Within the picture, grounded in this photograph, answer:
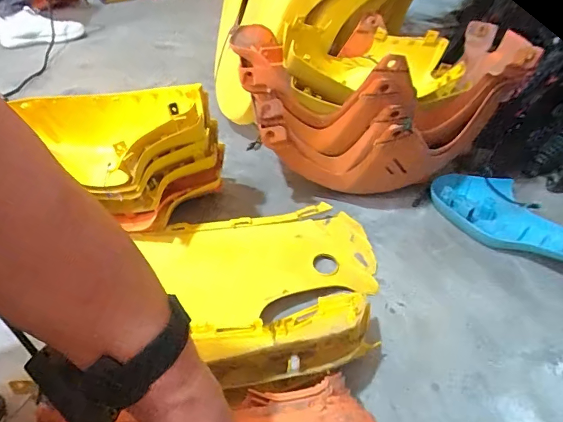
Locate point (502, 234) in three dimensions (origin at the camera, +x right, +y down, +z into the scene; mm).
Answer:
(381, 40, 702)

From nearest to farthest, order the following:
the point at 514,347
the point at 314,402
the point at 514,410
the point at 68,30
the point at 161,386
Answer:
1. the point at 161,386
2. the point at 314,402
3. the point at 514,410
4. the point at 514,347
5. the point at 68,30

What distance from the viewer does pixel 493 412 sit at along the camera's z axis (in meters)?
0.510

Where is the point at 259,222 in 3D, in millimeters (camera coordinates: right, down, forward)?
(-39, 21, 715)

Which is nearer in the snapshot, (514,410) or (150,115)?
(514,410)

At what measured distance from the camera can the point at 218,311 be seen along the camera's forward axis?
24.06 inches

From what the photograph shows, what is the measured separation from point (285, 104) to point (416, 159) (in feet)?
0.782

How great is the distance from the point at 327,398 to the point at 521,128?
69.6 centimetres

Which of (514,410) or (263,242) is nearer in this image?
(514,410)

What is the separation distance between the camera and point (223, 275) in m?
0.652

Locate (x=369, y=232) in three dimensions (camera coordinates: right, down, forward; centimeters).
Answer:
(15.4, 3.8, 71.7)

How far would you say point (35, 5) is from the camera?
51.14 inches

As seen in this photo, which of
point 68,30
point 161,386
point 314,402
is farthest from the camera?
point 68,30

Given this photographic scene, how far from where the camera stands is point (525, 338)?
22.76 inches

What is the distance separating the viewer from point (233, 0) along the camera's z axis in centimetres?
92.5

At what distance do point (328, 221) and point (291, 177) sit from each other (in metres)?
0.181

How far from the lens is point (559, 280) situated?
25.10 inches

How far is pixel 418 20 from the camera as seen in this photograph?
2.896ft

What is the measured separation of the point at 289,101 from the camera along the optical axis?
664 millimetres

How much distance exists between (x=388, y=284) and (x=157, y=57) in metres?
1.112

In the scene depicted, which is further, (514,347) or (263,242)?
(263,242)

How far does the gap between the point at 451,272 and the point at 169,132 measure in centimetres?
48.6

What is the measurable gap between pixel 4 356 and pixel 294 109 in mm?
562
